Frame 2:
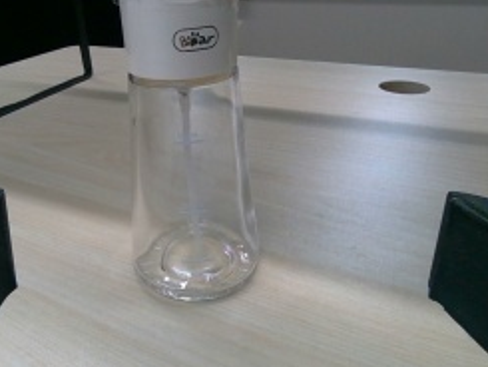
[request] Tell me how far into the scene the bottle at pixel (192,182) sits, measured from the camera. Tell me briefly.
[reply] About 181 mm.
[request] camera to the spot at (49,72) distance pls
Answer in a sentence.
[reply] The depth is 572 mm.
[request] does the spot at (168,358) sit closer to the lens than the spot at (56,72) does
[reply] Yes
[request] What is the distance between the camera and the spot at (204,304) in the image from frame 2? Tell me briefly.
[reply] 204 mm or so.
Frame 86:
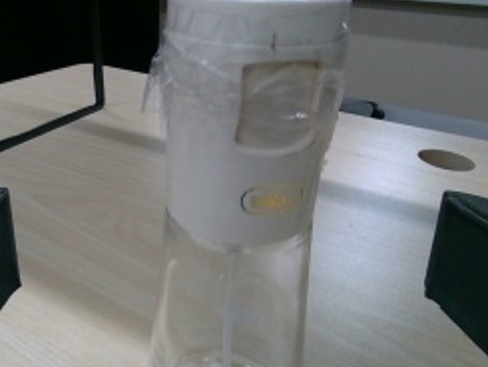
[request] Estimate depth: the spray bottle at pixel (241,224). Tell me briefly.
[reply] About 115 mm.
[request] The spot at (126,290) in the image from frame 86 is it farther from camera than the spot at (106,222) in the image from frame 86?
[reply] No
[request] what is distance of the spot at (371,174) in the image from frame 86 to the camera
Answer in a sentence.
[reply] It's 413 mm away.
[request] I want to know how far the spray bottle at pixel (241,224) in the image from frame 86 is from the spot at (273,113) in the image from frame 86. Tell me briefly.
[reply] Around 31 mm, point to point.
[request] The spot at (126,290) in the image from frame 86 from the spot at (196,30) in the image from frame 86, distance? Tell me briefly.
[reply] Around 185 mm.
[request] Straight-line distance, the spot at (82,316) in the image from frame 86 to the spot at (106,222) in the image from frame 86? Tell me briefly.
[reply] approx 89 mm
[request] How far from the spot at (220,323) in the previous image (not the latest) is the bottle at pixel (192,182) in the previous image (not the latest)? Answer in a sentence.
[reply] They're about 65 mm apart.
